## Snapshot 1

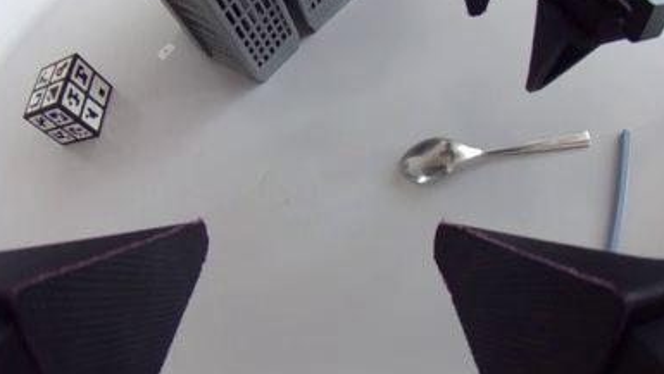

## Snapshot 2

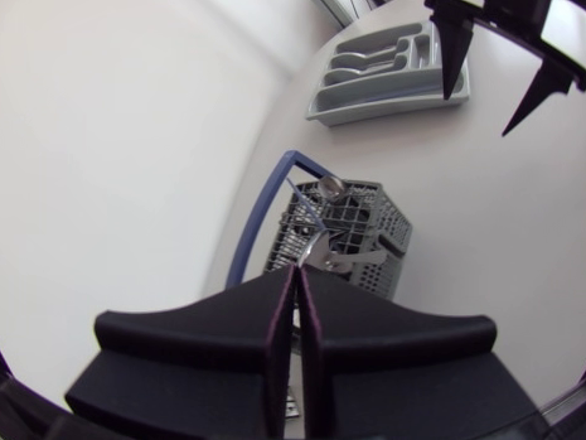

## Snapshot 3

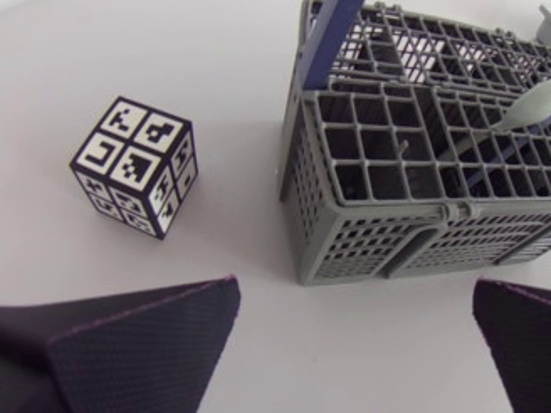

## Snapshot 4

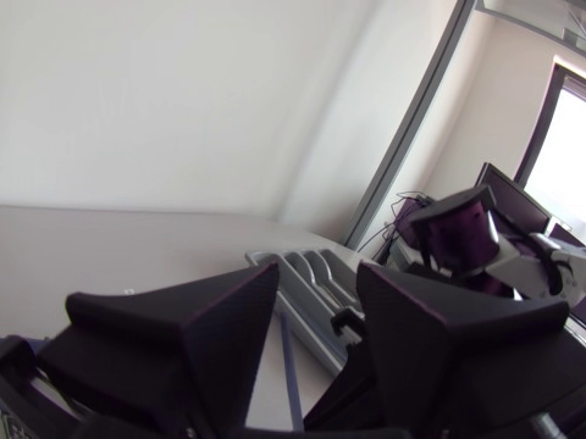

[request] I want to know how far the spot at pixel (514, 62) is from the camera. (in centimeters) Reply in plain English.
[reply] It's about 140.8 cm away.
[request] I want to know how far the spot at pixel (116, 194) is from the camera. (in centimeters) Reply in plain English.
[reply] It's 57.9 cm away.
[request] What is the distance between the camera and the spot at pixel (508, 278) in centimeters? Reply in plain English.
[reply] The camera is 15.0 cm from the spot at pixel (508, 278).
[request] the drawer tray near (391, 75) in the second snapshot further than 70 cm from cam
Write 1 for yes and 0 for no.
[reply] 0
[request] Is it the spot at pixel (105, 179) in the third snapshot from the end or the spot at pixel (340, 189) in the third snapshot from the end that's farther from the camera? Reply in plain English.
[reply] The spot at pixel (105, 179) in the third snapshot from the end, I'd say.
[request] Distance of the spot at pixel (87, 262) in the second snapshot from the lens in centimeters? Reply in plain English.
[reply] About 50.5 cm.
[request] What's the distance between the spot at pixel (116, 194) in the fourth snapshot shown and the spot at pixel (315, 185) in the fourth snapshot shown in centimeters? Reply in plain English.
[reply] It's about 73.2 cm.
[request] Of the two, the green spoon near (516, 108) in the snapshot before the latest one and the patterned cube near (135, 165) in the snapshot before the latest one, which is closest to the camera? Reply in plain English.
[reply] That would be the green spoon.
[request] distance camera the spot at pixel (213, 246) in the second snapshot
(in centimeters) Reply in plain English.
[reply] Roughly 74.5 cm from the viewpoint.
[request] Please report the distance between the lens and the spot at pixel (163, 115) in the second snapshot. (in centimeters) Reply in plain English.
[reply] Depth: 63.3 cm.
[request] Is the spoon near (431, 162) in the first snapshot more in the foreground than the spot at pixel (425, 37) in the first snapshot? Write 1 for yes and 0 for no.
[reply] 1
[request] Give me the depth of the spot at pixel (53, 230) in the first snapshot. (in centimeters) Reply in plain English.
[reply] Roughly 29.9 cm from the viewpoint.
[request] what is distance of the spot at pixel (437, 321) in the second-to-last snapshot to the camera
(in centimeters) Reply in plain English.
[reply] I'd say 24.6 cm.
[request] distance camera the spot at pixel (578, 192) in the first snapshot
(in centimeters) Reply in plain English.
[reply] The spot at pixel (578, 192) in the first snapshot sits about 20.9 cm away.
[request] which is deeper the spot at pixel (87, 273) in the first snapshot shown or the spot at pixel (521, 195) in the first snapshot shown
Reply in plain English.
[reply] The spot at pixel (521, 195) in the first snapshot shown sits farther back.
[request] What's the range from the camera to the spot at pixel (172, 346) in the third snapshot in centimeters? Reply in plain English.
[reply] Around 7.7 cm.
